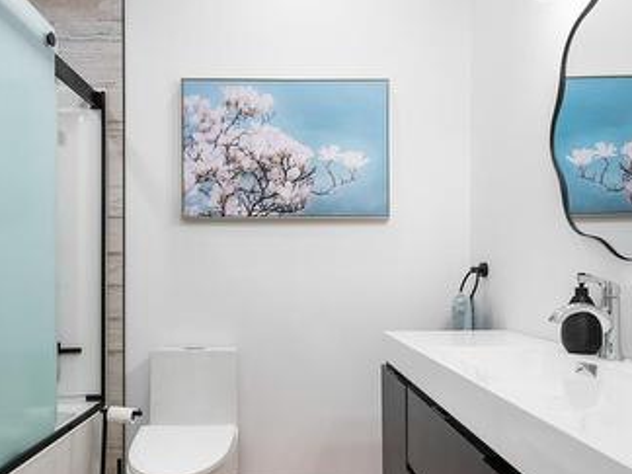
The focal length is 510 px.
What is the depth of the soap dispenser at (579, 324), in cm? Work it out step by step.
Edge pixels: (582, 282), (582, 355)
True size ≈ 19.2 cm
Size in pixels = 355 - 282 = 73 px
Depth = focal length * true size / size in pixels = 510 * 19.2 / 73 = 134.1 cm
